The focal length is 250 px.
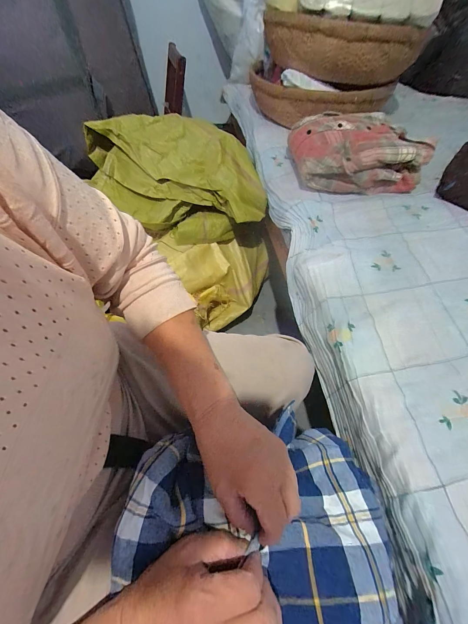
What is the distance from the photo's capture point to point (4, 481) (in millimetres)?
155

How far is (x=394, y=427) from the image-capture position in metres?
0.340

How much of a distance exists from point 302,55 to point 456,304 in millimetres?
728

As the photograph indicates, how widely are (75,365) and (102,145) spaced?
786 millimetres

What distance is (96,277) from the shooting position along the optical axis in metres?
0.241

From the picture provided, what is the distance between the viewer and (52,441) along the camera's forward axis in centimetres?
18.6

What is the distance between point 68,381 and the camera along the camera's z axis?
7.53 inches

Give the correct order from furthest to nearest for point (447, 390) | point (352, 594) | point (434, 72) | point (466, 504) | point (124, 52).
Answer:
point (434, 72), point (124, 52), point (447, 390), point (466, 504), point (352, 594)

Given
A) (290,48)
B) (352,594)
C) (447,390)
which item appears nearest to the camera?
(352,594)

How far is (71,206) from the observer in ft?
0.644

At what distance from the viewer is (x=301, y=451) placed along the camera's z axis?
12.79 inches

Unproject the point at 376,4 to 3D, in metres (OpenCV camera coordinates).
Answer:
(0.318, -0.689, 0.568)

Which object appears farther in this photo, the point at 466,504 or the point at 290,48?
the point at 290,48

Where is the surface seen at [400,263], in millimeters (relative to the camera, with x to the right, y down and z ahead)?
(338, -97, 513)

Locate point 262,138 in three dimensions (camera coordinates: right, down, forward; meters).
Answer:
(0.095, -0.571, 0.832)

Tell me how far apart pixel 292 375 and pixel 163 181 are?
2.184 ft

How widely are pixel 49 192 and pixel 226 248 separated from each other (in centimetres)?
64.6

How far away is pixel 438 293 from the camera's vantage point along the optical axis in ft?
1.527

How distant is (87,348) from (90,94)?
3.226 ft

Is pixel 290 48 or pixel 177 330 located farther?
pixel 290 48

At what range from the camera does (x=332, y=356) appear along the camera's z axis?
1.463 ft

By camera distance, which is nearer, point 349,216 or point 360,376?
point 360,376

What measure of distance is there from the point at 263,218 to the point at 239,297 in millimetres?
254
